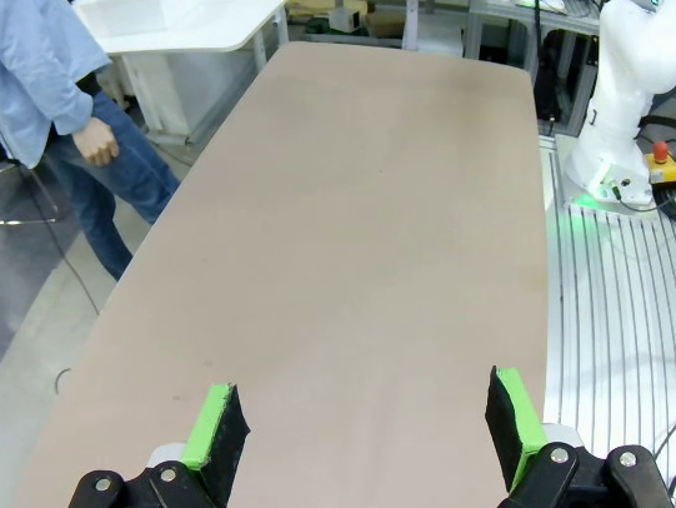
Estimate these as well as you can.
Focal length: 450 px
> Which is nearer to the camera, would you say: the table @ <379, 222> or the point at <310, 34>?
The table @ <379, 222>
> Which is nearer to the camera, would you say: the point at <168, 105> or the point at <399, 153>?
The point at <399, 153>
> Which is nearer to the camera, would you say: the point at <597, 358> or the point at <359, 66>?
The point at <597, 358>
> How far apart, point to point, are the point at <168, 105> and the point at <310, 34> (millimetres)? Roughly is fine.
929 mm
